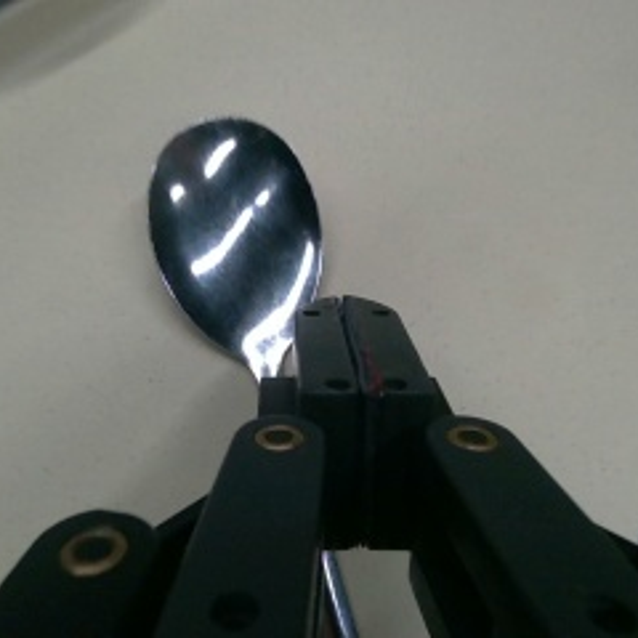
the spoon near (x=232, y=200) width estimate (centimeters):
3.1
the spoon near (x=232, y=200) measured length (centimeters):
4.7
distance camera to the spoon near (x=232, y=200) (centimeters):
11.0
